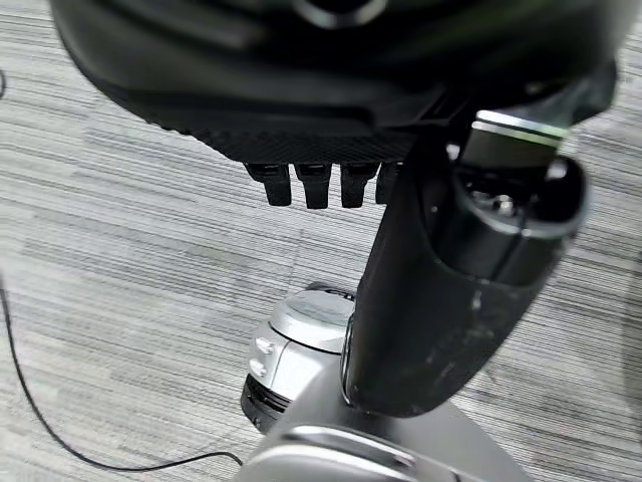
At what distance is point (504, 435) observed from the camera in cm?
52.4

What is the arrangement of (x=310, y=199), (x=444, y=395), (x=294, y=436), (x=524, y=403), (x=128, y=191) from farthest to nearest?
(x=128, y=191) > (x=524, y=403) > (x=310, y=199) > (x=294, y=436) > (x=444, y=395)

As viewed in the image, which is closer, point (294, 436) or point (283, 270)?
point (294, 436)

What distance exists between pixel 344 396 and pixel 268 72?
11.1 centimetres

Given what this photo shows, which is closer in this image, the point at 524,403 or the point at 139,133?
the point at 524,403

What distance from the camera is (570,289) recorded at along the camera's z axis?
53.9cm

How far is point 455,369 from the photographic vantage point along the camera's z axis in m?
0.070

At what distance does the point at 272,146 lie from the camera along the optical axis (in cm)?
8.2

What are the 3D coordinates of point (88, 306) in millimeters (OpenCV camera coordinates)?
(-476, 106, 589)

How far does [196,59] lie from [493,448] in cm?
17.3

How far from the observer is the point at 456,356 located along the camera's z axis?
6.6 cm

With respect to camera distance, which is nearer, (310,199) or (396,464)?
(396,464)

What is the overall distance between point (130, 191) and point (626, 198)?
0.945 meters

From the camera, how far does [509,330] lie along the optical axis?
63 millimetres

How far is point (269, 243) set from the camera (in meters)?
0.582

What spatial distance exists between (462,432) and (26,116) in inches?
37.17

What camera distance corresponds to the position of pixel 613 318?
0.531m

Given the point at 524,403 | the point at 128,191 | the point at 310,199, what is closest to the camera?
the point at 310,199

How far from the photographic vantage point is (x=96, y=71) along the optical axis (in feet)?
0.162

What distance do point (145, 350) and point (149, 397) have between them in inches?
3.28

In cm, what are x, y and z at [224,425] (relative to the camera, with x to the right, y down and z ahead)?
(-20.0, 31.1, 54.8)

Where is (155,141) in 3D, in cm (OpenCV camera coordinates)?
(-36.6, -22.7, 62.4)

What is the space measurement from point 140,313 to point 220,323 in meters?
0.157
